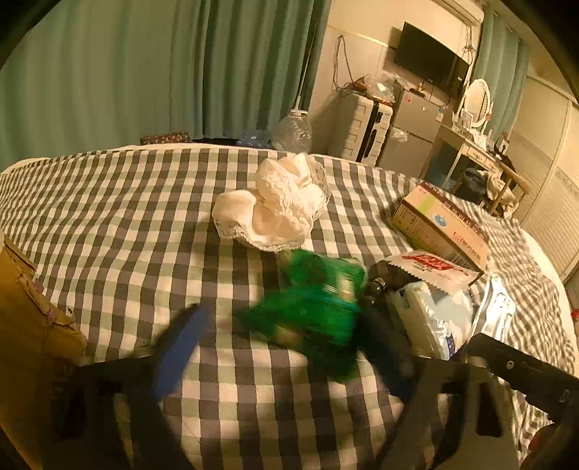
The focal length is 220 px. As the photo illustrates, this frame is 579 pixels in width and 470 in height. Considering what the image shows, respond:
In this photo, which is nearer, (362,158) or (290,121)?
(290,121)

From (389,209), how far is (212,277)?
6.85 inches

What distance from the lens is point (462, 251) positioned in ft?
0.51

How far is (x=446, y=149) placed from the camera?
132.9 centimetres

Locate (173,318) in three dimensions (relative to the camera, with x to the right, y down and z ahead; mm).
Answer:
(-57, 38, 104)

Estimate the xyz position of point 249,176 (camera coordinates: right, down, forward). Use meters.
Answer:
(-0.028, -0.063, 0.190)

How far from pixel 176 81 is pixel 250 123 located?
2.384 ft

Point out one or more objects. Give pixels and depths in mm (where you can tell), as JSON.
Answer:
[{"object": "checked cloth", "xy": [144, 203], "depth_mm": 155}, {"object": "clear plastic bottle", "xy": [292, 129]}, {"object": "cardboard box", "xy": [33, 317]}, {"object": "green packet", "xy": [318, 307], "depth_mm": 104}, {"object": "white lace cloth", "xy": [275, 205]}]

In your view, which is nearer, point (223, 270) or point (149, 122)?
point (223, 270)

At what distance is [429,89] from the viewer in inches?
46.49

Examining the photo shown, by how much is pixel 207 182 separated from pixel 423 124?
1.64 metres

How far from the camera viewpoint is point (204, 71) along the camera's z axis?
1214 mm

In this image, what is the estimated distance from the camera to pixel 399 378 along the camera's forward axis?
2.41 inches

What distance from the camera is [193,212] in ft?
0.52

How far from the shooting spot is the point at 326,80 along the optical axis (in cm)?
129.8

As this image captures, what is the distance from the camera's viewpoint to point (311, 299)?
4.24 inches

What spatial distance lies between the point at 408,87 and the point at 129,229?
71.44 inches
